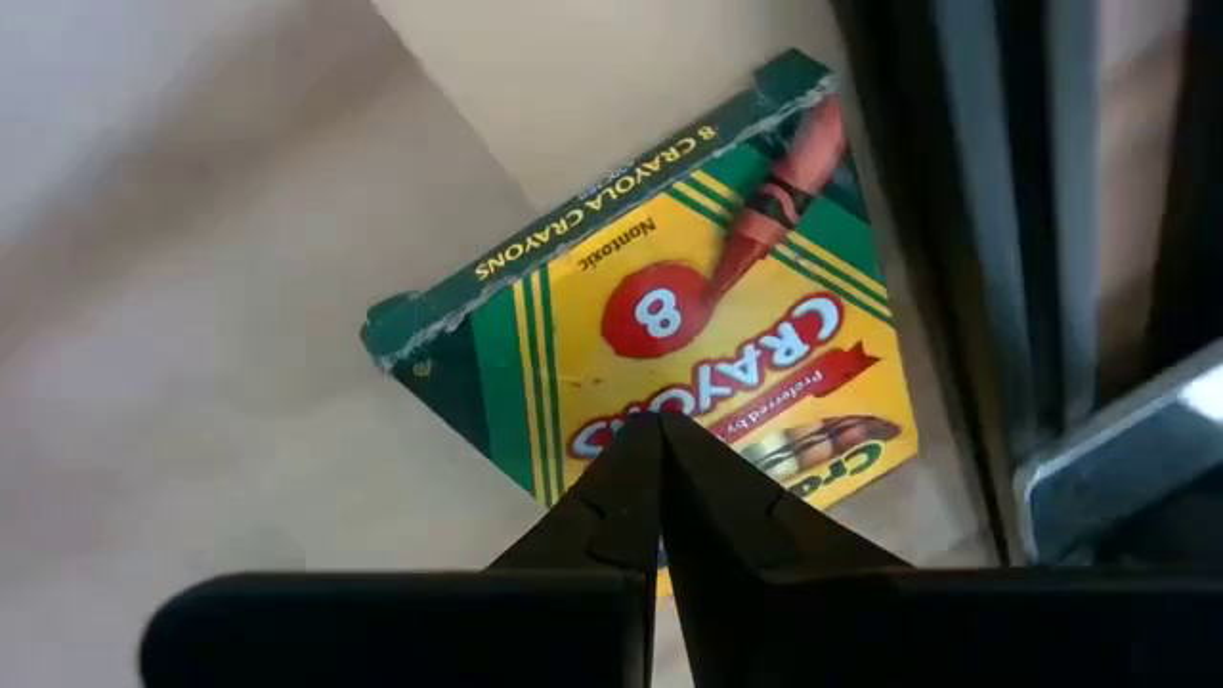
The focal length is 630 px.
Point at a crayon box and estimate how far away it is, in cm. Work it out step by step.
Location: (662, 364)
Opposite edges: (501, 469), (872, 240)
Span in the image = sqrt((872 - 501)^2 + (469 - 240)^2) = 436 px
Real span: about 7.0 cm
Depth = focal length * real span / span in the image = 630 * 7.0 / 436 = 10.1 cm
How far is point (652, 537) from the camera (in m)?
0.065
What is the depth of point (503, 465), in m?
0.104
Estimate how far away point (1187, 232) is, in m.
0.123
